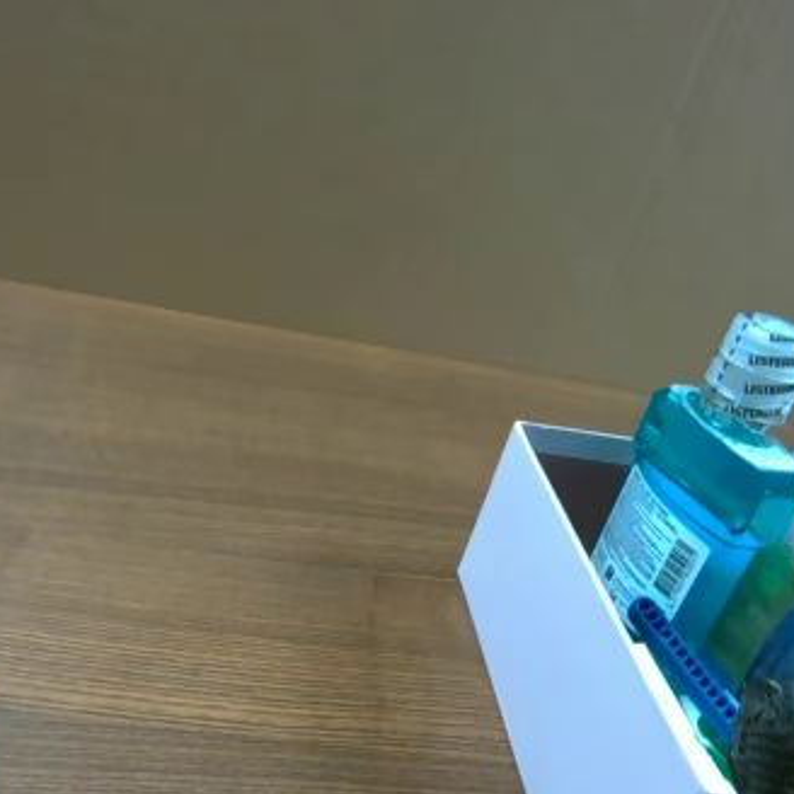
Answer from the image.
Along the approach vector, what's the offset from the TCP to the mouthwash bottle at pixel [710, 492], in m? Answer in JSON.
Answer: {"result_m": 0.190}
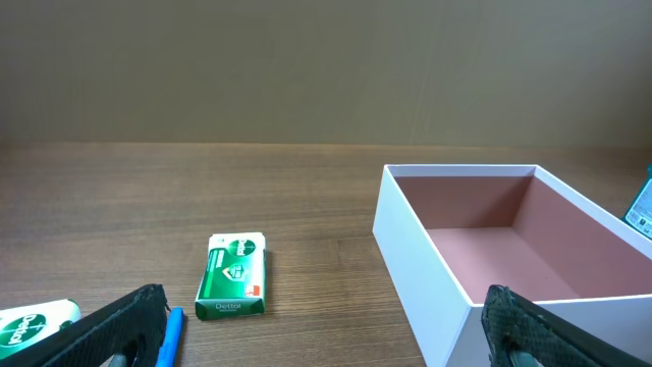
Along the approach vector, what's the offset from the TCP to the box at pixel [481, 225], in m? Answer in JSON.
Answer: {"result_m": 0.288}
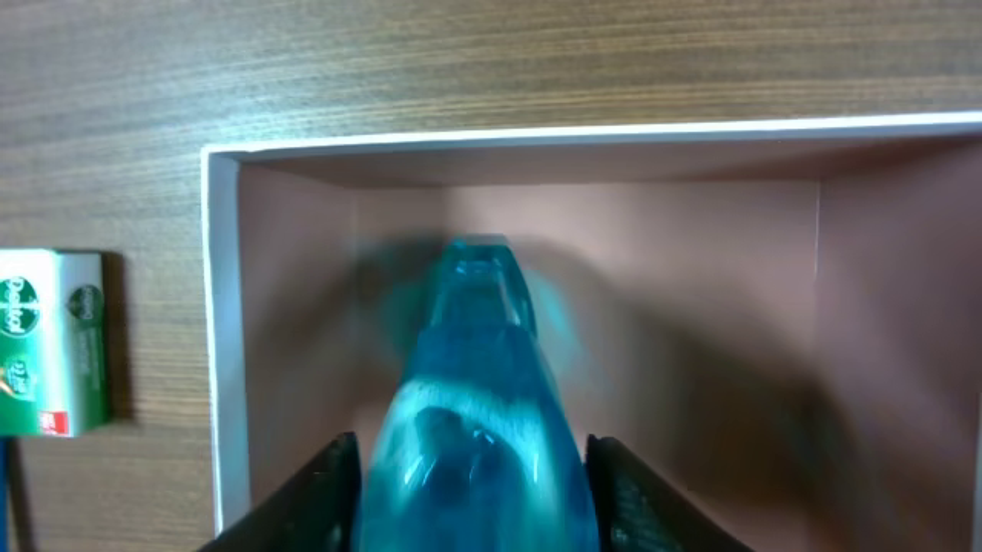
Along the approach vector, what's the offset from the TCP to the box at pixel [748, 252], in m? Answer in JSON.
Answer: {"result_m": 0.111}
